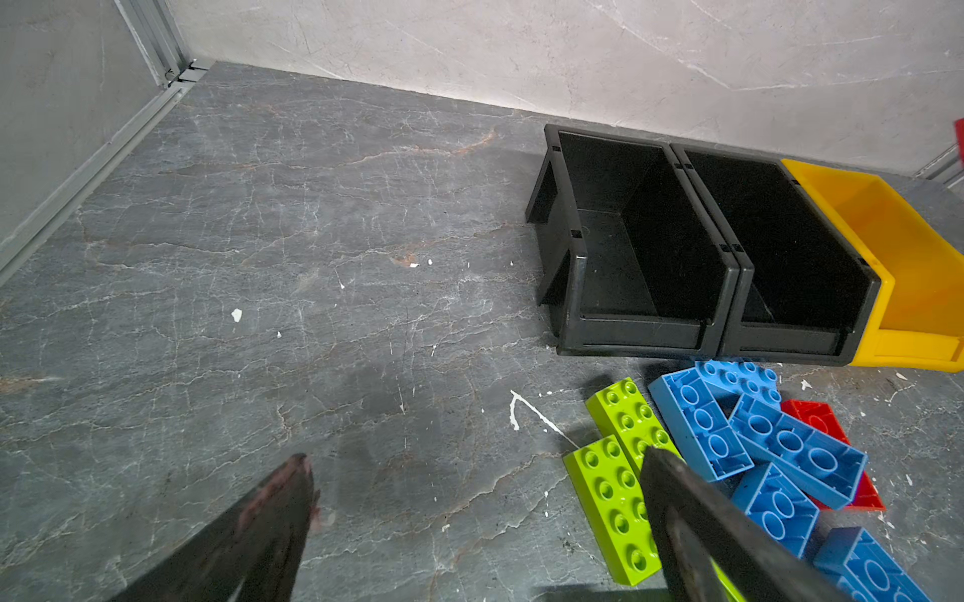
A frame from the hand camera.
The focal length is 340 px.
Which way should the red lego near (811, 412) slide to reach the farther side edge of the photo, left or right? left
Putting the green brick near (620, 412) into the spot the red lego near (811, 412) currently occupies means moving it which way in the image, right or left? right
